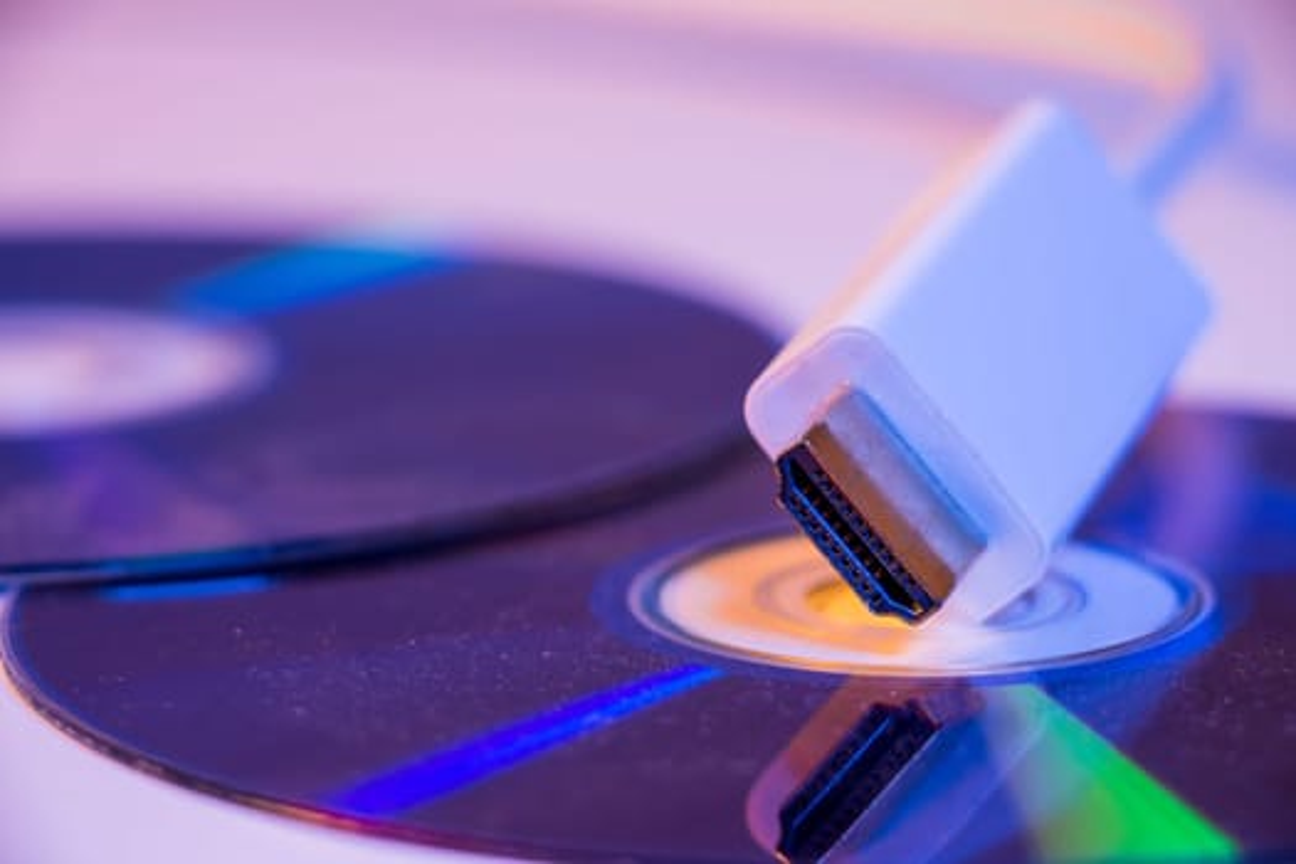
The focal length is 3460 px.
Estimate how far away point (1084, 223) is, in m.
0.24
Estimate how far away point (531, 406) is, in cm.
30.1
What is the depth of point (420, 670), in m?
0.23
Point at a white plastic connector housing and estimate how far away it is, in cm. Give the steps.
Position in the image: (998, 346)
Opposite edges: (904, 509), (1102, 154)
Span in pixels = sqrt((1102 - 904)^2 + (509 - 154)^2) = 406 px
True span ≈ 2.6 cm
Depth = focal length * true span / span in pixels = 3460 * 2.6 / 406 = 22.2 cm
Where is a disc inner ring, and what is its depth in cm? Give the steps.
Position in the image: (862, 643)
Opposite edges: (630, 603), (1203, 618)
Span in pixels = sqrt((1203 - 630)^2 + (618 - 603)^2) = 573 px
True span ≈ 4.0 cm
Depth = focal length * true span / span in pixels = 3460 * 4.0 / 573 = 24.2 cm
